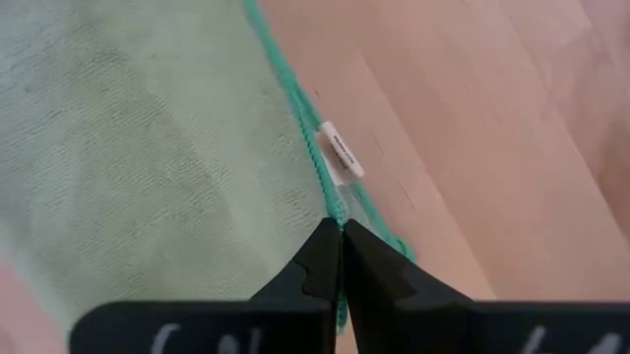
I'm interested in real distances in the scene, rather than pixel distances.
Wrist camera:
What distance separates point <376, 335> from point <215, 98>? -> 14.6 centimeters
Need the farther of point <376, 335> and point <199, 94> from the camera. -> Point <199, 94>
What is the Euclidean distance between point <283, 102> and point <199, 94>? -> 4.5 centimeters
Is the gap between the camera and point <140, 270> smaller than 7 centimeters? Answer yes or no. -> No
dist point <140, 270> to point <189, 217>? -> 3.8 centimeters
distance camera point <215, 98> -> 17.4 centimeters
What distance is point <122, 163> from the camera at? -> 16.9 centimeters
